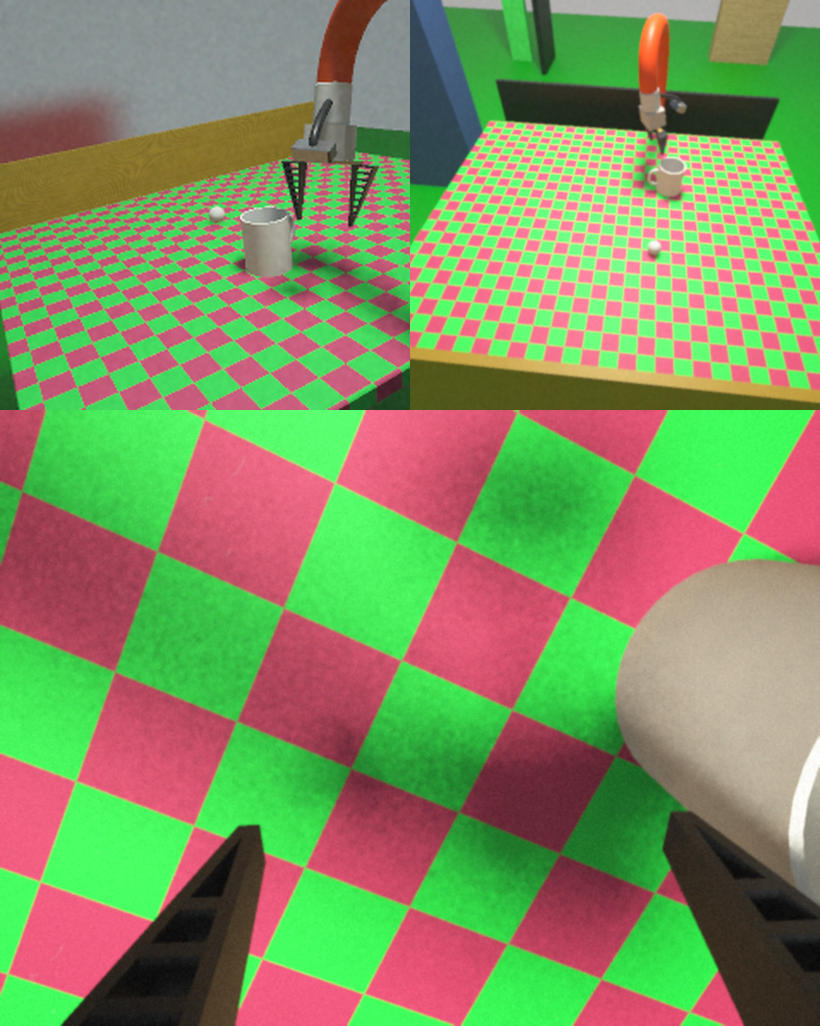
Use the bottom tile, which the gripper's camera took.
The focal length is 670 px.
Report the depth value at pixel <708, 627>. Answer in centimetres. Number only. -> 19.3
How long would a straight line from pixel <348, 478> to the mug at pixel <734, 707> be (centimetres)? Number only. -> 13.4
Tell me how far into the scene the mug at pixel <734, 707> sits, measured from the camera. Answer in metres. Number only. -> 0.166
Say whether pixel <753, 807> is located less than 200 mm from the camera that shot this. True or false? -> true
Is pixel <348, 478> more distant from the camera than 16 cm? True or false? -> true
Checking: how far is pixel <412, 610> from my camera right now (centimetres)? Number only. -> 22.8
